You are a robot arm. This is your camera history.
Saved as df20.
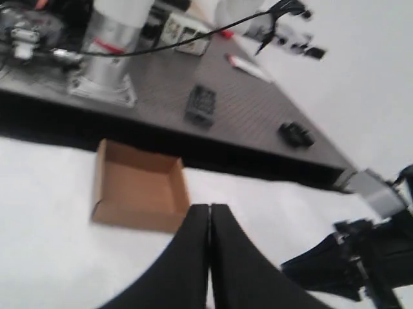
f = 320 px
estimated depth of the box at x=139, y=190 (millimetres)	573
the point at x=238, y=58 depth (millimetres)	1463
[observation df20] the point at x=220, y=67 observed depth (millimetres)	1223
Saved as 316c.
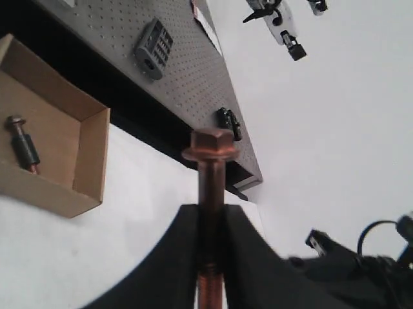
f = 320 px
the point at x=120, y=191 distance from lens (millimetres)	479
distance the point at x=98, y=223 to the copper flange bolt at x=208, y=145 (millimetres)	357
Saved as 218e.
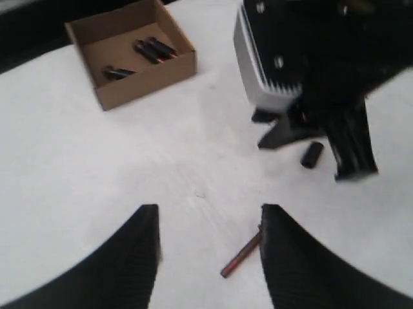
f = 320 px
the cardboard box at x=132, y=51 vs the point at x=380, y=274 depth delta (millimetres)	186
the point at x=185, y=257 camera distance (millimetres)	354
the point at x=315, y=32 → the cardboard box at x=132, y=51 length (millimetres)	409
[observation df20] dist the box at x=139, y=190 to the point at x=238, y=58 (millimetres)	1039
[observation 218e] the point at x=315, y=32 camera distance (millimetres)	173
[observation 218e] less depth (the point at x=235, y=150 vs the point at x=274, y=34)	point at x=274, y=34
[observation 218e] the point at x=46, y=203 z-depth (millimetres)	392
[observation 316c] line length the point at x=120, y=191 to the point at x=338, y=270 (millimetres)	316
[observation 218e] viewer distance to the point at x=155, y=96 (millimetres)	480
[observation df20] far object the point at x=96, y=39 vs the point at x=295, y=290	point at x=96, y=39
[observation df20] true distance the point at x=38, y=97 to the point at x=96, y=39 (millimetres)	149
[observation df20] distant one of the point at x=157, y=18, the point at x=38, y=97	point at x=157, y=18
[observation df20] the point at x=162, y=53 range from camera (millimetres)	1044
